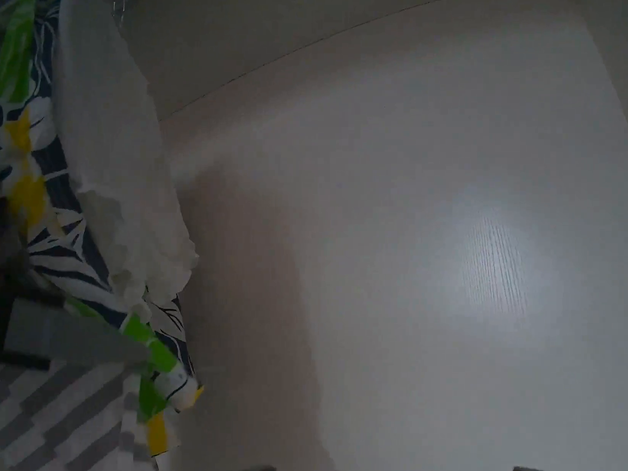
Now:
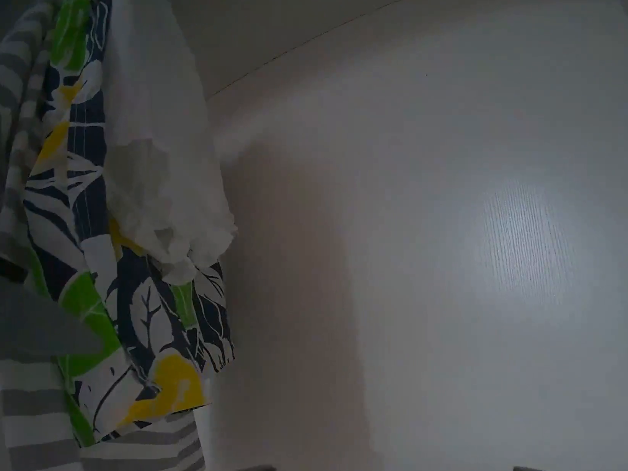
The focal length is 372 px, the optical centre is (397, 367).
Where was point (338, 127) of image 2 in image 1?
[297, 153]
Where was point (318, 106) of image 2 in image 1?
[278, 130]
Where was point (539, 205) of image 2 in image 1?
[500, 242]
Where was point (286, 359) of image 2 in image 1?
[243, 395]
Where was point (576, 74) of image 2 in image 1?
[543, 102]
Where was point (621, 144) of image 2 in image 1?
[586, 178]
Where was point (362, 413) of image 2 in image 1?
[320, 452]
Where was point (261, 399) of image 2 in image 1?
[218, 435]
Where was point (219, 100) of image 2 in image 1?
[179, 119]
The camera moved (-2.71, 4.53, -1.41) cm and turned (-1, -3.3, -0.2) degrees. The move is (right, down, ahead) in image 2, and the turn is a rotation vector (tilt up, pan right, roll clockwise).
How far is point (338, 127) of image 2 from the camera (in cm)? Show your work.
Same point in image 1: (297, 153)
Lens distortion: too large to triangulate
Estimated depth ≈ 56.8 cm
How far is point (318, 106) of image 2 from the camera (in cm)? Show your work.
Same point in image 1: (278, 130)
Lens distortion: too large to triangulate
Estimated depth ≈ 58.3 cm
